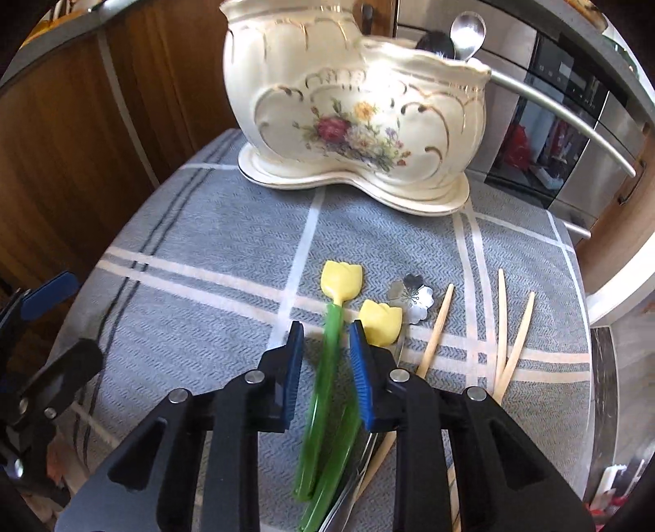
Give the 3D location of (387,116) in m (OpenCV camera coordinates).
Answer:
(0.033, -0.079, 0.112)

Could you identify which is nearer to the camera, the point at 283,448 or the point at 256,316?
the point at 283,448

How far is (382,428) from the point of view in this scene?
0.066m

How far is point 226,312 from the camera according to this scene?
0.454ft

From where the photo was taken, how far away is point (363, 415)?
0.072 meters

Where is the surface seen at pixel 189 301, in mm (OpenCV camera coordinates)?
(-85, 21, 142)

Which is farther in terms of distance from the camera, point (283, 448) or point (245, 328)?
point (245, 328)

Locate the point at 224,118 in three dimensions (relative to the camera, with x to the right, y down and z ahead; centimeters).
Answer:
(-16.3, -24.6, 33.7)

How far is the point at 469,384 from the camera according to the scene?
11.3cm

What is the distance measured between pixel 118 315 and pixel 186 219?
0.094 m

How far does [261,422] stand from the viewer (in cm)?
6.6

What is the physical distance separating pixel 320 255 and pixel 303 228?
2.5 centimetres

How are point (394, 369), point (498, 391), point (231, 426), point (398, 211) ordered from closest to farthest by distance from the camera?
1. point (231, 426)
2. point (394, 369)
3. point (498, 391)
4. point (398, 211)

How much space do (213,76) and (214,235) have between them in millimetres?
297

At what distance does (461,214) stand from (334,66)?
14.8 cm

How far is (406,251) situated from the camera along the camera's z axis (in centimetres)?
16.3

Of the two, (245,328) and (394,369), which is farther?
(245,328)

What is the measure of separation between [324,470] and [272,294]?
4.01 inches

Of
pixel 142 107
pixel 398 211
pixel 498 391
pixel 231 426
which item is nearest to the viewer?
pixel 231 426

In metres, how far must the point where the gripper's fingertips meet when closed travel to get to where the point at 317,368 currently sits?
0.017

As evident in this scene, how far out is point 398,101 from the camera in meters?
0.102

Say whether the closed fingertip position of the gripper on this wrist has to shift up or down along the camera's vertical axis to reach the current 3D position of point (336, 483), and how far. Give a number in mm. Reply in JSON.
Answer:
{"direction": "down", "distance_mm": 64}

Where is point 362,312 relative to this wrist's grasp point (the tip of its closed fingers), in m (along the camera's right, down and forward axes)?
(0.020, -0.012, 0.008)

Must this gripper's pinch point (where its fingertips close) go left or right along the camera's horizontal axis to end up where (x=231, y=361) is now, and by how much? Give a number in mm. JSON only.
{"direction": "left", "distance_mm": 51}

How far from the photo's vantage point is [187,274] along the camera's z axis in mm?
152

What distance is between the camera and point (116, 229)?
0.366 metres

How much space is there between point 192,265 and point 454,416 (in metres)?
0.169
